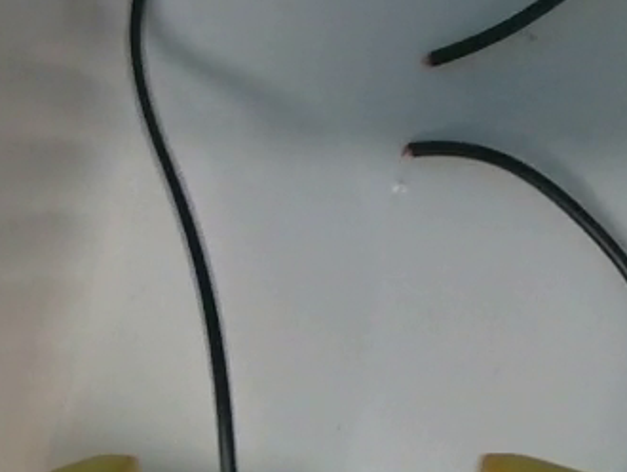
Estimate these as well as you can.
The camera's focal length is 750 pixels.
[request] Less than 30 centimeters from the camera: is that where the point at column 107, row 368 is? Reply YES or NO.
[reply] YES
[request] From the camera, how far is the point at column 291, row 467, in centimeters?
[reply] It's 17.0 centimeters away.
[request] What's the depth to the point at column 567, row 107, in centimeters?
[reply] 15.4 centimeters or so.
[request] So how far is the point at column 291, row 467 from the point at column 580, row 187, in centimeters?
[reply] Somewhere around 8.8 centimeters.
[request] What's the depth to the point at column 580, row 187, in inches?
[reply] It's roughly 6.1 inches from the lens.
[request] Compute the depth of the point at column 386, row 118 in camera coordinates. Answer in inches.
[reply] Close to 6.3 inches.
